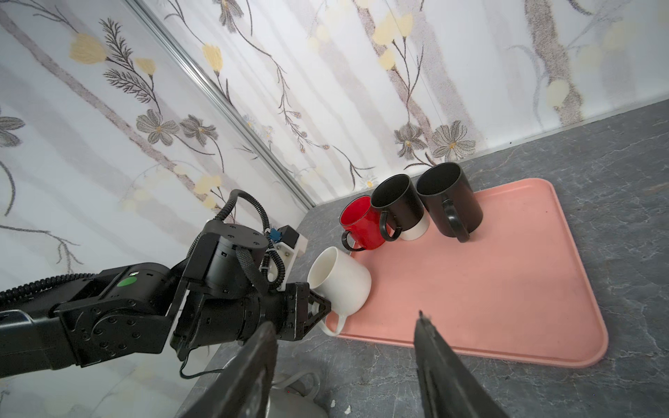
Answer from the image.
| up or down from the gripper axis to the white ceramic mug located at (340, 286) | down |
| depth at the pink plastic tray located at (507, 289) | 30.7 cm |
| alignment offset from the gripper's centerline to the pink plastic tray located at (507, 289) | right by 21.5 cm / down by 14.7 cm |
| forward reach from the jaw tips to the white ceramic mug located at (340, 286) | 22.8 cm |
